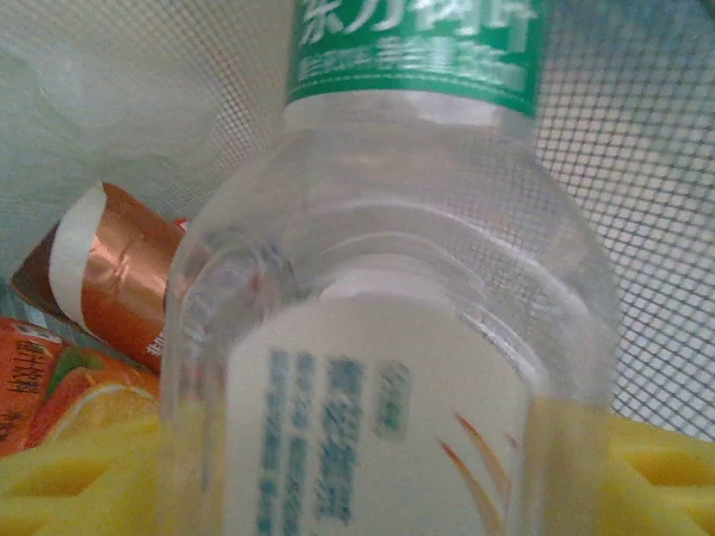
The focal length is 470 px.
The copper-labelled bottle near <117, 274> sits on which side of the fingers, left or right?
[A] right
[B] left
[B]
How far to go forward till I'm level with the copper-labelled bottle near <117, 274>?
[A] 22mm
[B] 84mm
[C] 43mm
[B]
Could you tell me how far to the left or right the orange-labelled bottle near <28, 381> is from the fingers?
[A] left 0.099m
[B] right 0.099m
[A]
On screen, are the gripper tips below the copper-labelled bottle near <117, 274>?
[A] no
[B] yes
[B]
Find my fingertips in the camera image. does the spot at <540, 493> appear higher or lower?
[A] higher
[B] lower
[B]
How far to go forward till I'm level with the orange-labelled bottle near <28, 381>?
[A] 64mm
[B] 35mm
[B]
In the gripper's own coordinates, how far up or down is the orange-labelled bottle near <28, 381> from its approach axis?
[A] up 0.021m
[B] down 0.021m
[B]
